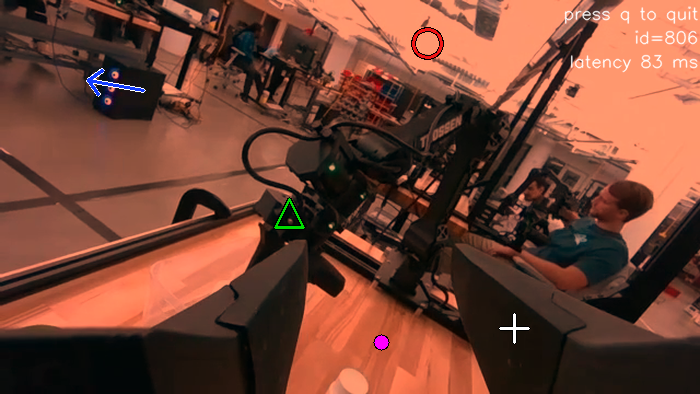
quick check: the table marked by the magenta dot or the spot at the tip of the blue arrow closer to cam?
the table marked by the magenta dot
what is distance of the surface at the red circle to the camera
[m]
5.09m
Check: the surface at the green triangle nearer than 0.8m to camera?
yes
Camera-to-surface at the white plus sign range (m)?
0.07m
